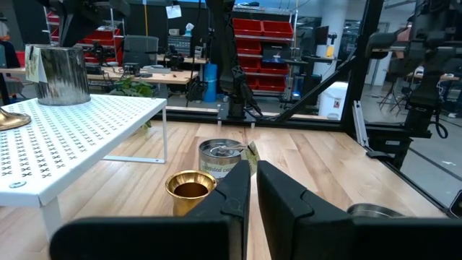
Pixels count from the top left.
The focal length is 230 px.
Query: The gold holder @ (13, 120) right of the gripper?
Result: No.
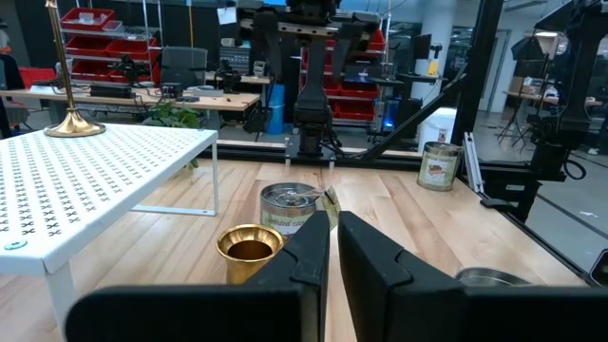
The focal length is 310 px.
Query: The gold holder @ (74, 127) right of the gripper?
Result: No.
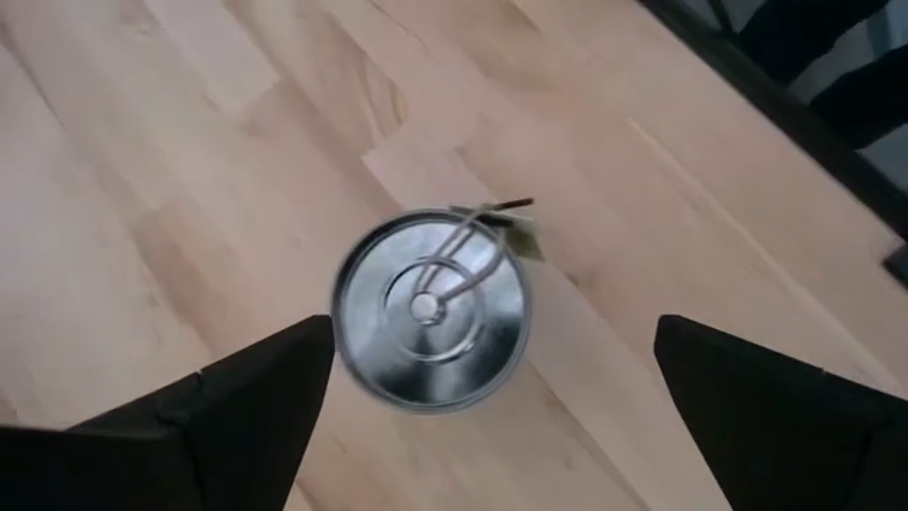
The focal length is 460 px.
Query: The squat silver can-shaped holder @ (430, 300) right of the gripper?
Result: No.
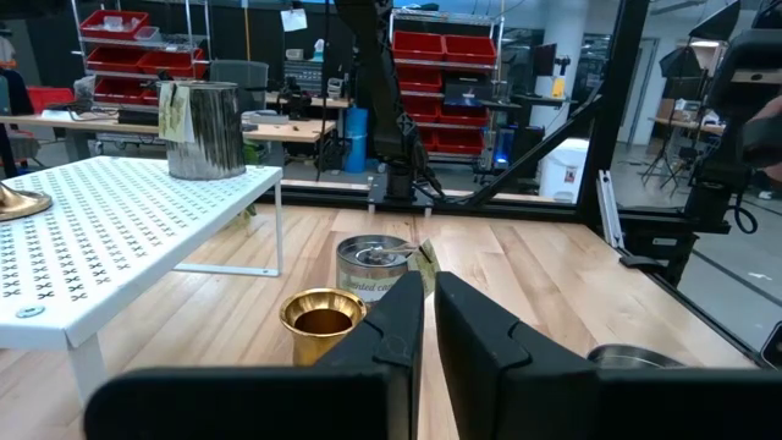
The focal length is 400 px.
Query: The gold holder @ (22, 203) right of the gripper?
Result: No.
